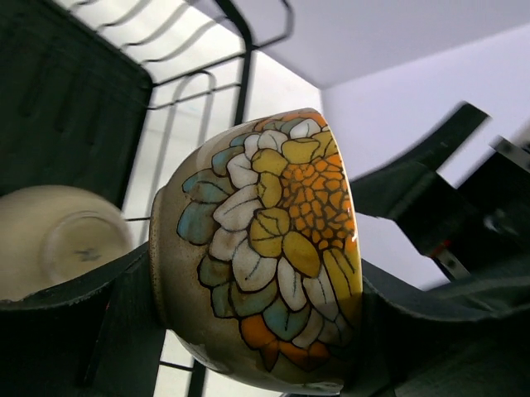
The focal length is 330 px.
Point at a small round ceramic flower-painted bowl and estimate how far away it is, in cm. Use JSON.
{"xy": [257, 277], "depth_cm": 8.8}
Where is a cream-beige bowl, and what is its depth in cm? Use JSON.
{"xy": [61, 231], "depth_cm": 21.6}
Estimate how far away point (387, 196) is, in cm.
23.3
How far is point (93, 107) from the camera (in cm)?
34.1
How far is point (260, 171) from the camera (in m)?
0.098
